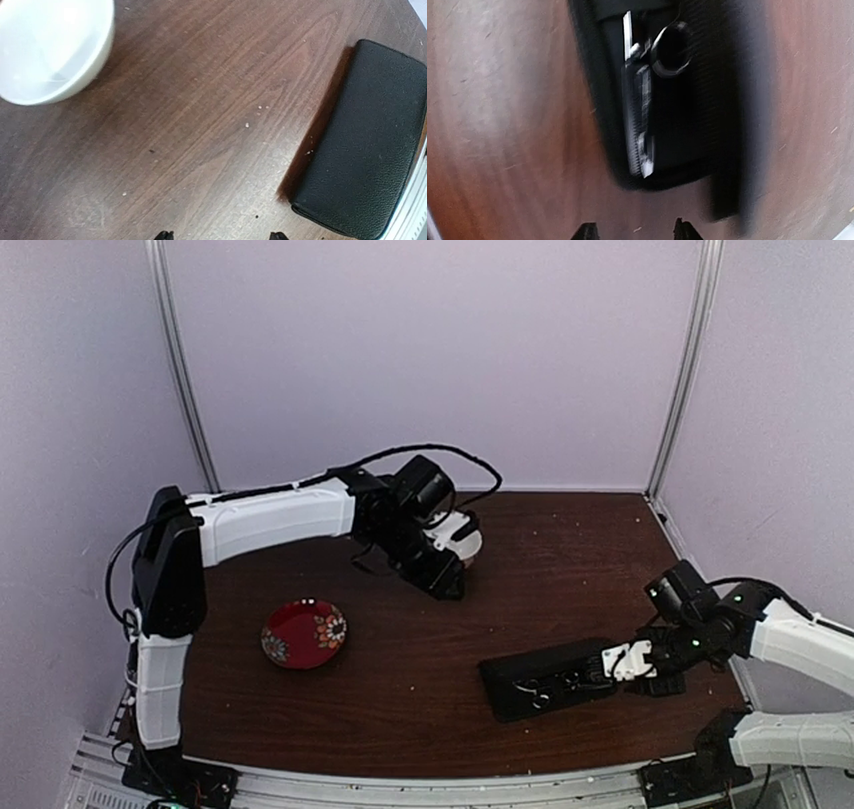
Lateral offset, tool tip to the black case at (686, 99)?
right: 2.9 cm

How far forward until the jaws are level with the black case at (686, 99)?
6.6 cm

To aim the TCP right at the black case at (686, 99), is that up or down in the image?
up

